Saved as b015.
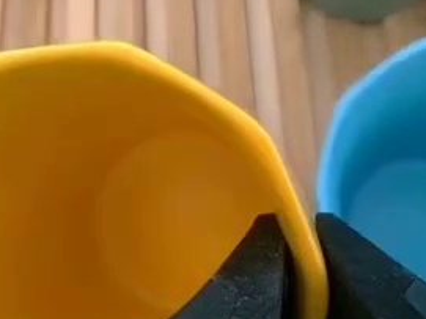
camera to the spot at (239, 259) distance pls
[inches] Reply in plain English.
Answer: Around 3.2 inches.
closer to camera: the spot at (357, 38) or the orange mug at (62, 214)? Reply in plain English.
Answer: The orange mug at (62, 214) is in front.
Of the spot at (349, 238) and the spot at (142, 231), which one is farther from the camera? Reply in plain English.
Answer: The spot at (142, 231) is more distant.
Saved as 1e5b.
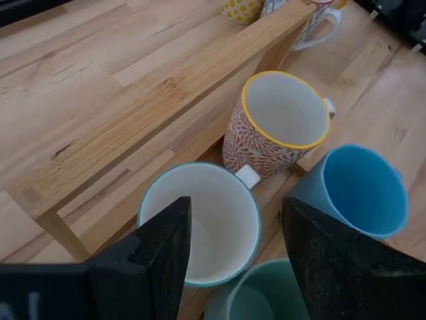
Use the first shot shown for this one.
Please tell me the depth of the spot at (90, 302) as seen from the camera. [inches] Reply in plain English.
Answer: 5.5 inches from the camera.
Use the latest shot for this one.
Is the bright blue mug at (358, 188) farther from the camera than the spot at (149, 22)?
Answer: nope
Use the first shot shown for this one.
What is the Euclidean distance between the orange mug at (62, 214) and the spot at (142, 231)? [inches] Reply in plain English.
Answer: roughly 0.9 inches
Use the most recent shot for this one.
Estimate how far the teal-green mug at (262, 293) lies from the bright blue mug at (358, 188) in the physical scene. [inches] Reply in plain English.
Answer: 5.6 inches
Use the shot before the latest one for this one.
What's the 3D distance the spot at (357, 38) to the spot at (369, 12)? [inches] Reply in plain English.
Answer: Close to 0.6 inches.
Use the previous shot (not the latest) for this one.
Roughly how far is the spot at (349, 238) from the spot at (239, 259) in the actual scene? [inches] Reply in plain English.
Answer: approx 0.9 inches
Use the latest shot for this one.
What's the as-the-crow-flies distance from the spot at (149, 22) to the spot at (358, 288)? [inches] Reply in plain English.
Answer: That's roughly 17.3 inches.
